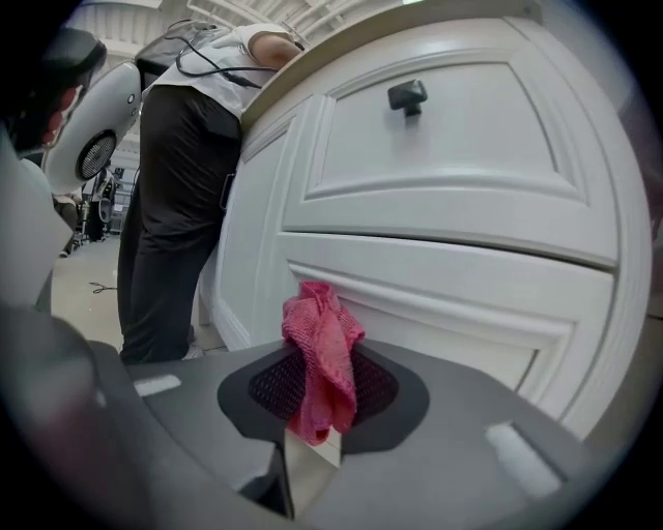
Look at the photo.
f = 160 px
The estimated distance from the surface at (x=395, y=281) to the surface at (x=351, y=266) is 1.4 inches.
From where the picture was taken, the surface at (x=395, y=281) is about 4.0 inches away.
The surface at (x=215, y=217) sits 14.1 inches from the camera.
The depth of the surface at (x=280, y=304) is 6.9 inches.
Looking at the surface at (x=275, y=280) and the surface at (x=351, y=266), the camera sits closer to the surface at (x=351, y=266).
